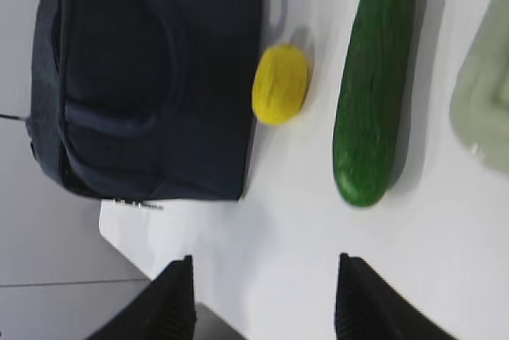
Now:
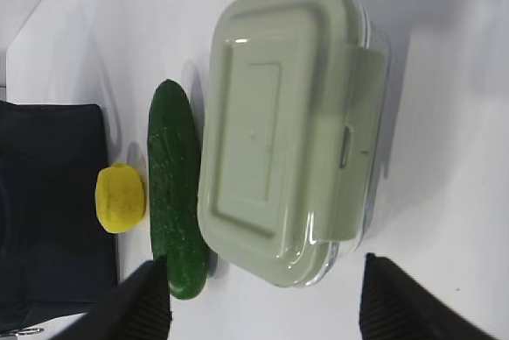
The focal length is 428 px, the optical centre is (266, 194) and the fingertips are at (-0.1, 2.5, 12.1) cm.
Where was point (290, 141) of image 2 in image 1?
out of view
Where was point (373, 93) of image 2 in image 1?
out of view
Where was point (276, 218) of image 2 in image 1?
out of view
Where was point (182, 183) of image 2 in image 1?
[388, 74]
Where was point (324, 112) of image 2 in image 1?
out of view
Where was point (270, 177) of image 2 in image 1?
out of view
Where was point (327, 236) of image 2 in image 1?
out of view
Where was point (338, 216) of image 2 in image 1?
out of view
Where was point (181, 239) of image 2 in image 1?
[375, 139]
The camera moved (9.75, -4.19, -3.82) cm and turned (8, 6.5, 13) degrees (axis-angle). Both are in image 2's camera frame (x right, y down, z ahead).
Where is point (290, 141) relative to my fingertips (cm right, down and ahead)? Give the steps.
Same point in image 1: out of view, so can't triangulate
Depth ≈ 19.5 cm
Right of the camera = (x − centre x) × depth / focal length = (290 − 266) × 19.5 / 428 = 1.1 cm
Down from the camera = (y − centre y) × depth / focal length = (141 − 194) × 19.5 / 428 = -2.4 cm
From the fingertips = (right, down, depth) − fingertips = (1.1, -2.4, 19.5) − (-0.1, 2.5, 12.1) = (1.2, -4.9, 7.4) cm
Is that point where the fingertips would close? no
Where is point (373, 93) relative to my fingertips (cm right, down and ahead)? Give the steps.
Same point in image 1: out of view, so can't triangulate
Depth ≈ 18.7 cm
Right of the camera = (x − centre x) × depth / focal length = (373 − 266) × 18.7 / 428 = 4.7 cm
Down from the camera = (y − centre y) × depth / focal length = (93 − 194) × 18.7 / 428 = -4.4 cm
From the fingertips = (right, down, depth) − fingertips = (4.7, -4.4, 18.7) − (-0.1, 2.5, 12.1) = (4.8, -6.9, 6.6) cm
Is that point where the fingertips would close? no
